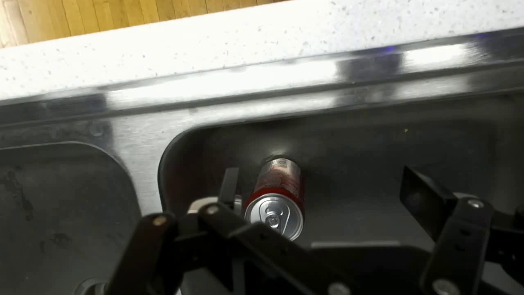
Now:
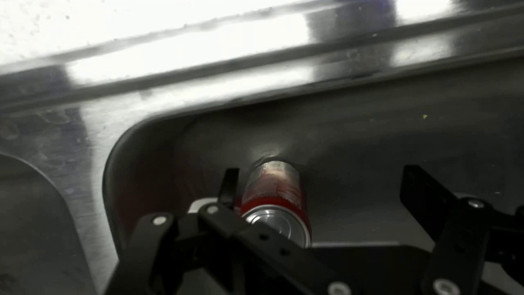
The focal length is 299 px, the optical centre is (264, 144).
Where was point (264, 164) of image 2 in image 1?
[273, 161]
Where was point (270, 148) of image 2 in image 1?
[279, 148]
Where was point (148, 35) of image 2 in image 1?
[197, 72]
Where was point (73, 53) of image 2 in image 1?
[145, 81]
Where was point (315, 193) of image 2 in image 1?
[313, 186]
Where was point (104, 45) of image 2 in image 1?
[167, 77]
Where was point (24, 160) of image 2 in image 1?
[105, 151]
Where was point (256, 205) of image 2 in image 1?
[265, 193]
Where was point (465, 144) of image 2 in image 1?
[438, 155]
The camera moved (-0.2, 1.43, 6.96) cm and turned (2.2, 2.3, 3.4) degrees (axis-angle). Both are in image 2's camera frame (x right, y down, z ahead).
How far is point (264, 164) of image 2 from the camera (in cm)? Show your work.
In image 1: (273, 161)
Lens distortion: small
With the camera's turn undone = (273, 161) rotated by (-2.2, -2.3, -3.4) degrees = (262, 172)
Parallax in y = 172 − 164 = 8 px, too small to triangulate
Depth ≈ 28.7 cm
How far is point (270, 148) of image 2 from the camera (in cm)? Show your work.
In image 1: (279, 148)
Lens distortion: small
With the camera's turn undone = (279, 148) rotated by (-2.2, -2.3, -3.4) degrees = (268, 159)
Parallax in y = 159 − 148 = 11 px
Pixels from centre = 159 − 144 = 15 px
Depth = (focal length × move down − pixels from centre × move ahead) ÷ parallax = (299 × 1.43 − 15 × 6.96) ÷ 11 = (427.57 − 104.4) ÷ 11 = 323.17 ÷ 11 = 29.4 cm
